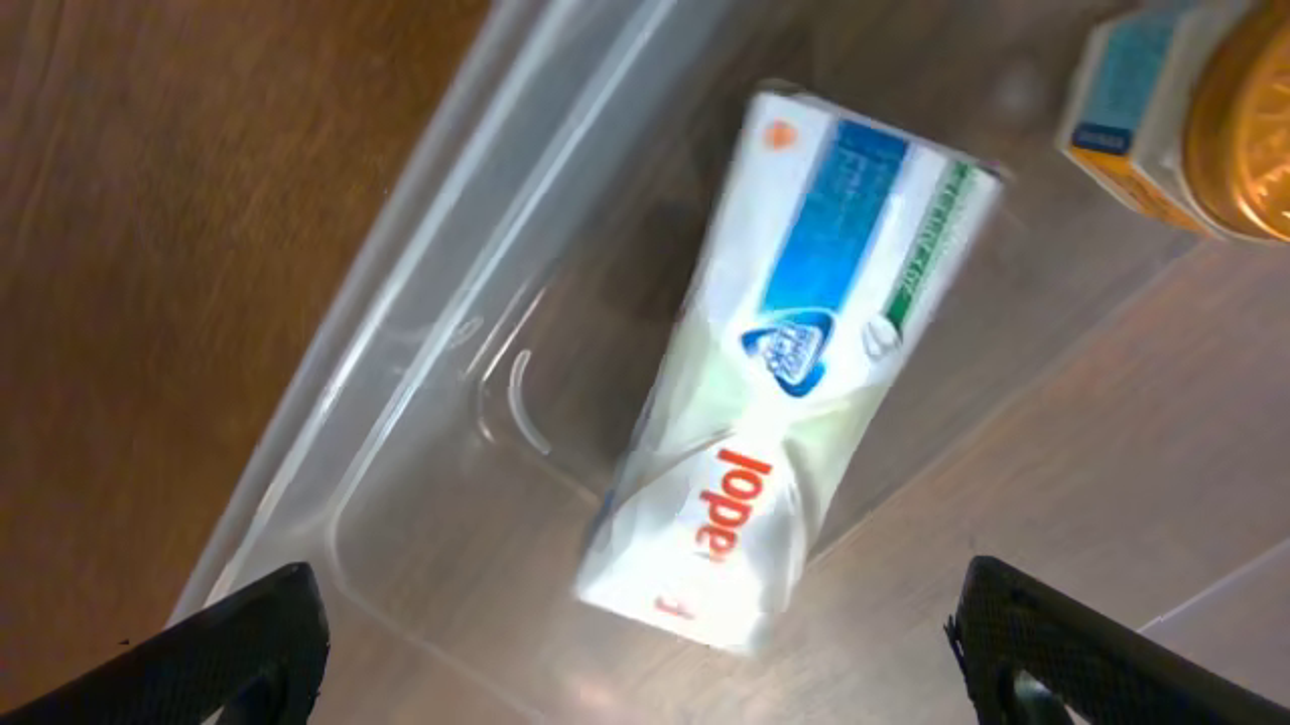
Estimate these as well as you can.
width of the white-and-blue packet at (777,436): 1.7 inches.
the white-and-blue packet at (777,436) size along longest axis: 4.7 inches.
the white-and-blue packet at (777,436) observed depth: 5.3 inches.
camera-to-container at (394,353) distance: 7.4 inches.
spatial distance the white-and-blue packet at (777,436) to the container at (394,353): 4.5 inches.
